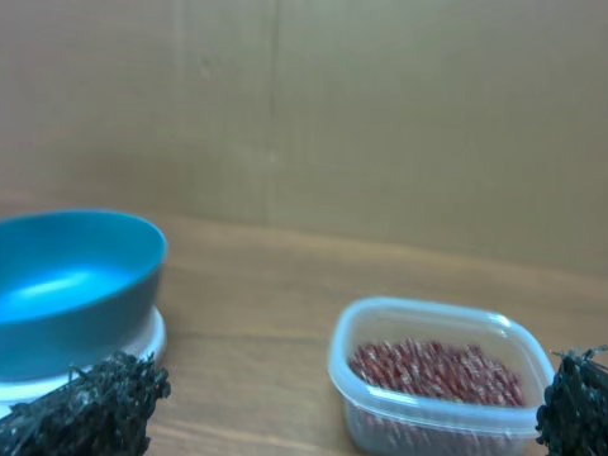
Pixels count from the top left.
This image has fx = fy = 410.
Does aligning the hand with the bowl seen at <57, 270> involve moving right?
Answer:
No
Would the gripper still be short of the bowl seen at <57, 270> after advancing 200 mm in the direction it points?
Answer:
Yes
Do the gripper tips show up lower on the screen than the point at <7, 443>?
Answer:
No
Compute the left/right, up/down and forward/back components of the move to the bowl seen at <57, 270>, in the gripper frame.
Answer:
271 mm to the left, then 118 mm down, then 244 mm forward
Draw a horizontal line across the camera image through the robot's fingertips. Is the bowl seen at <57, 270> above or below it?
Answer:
Above
